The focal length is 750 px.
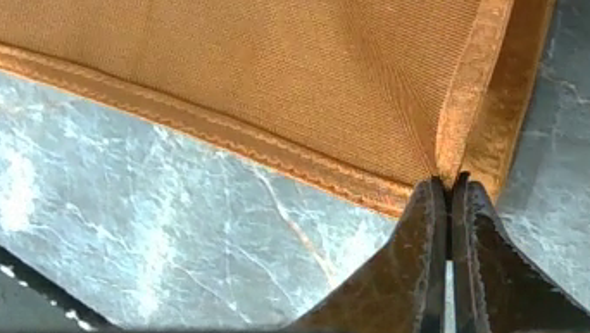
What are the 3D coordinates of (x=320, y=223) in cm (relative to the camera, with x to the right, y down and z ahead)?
(0.8, 1.6, 21.6)

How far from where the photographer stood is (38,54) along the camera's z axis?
0.817 ft

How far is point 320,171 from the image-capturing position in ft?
0.666

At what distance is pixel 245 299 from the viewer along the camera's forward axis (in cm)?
24.6

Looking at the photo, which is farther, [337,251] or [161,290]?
[161,290]

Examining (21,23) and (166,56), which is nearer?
(166,56)

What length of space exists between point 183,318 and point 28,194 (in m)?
0.073

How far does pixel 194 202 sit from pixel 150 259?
0.034 metres

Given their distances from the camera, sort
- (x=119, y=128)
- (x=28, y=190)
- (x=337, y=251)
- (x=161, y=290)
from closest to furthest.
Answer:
(x=337, y=251), (x=119, y=128), (x=161, y=290), (x=28, y=190)

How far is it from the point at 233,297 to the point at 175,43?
83 millimetres

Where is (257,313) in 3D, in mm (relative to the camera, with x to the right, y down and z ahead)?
(-10, 46, 245)

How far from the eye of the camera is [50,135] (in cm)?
26.9

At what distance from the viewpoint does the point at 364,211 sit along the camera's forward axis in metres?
0.205

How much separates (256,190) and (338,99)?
0.155 ft

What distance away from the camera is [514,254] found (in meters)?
0.101

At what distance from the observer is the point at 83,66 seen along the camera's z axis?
0.790 ft

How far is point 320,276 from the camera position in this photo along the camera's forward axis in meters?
0.225

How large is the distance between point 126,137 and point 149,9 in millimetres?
47

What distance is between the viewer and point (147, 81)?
0.751ft

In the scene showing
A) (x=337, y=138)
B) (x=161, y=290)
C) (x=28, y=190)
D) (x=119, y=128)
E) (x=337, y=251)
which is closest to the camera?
(x=337, y=138)

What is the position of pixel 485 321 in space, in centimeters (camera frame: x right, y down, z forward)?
(2.1, 1.7, 8.0)
